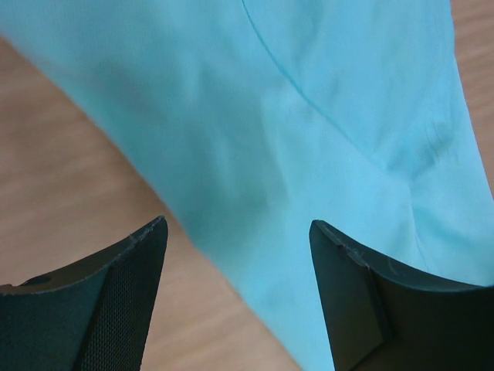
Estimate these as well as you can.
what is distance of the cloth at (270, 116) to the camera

18.6 cm

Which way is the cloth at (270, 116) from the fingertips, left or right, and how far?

1.8 cm right

